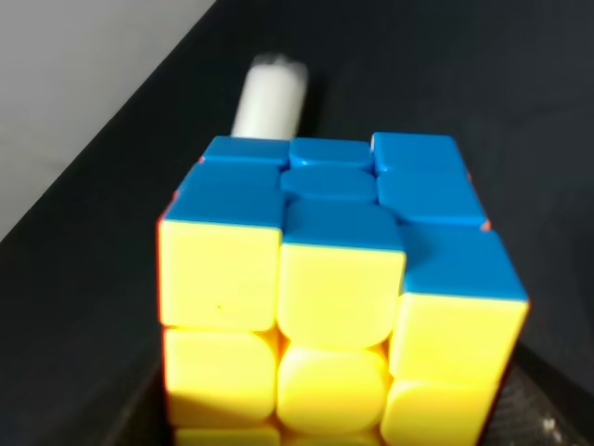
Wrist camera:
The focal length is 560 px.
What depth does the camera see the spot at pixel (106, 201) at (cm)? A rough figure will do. around 52 cm
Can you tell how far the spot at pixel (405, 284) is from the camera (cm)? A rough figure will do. around 8 cm
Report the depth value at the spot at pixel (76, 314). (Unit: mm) around 496 mm
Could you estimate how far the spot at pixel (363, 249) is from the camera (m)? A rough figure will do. around 0.08 m
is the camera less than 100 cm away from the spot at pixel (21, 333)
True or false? true
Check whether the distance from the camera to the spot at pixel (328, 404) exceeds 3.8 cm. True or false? true
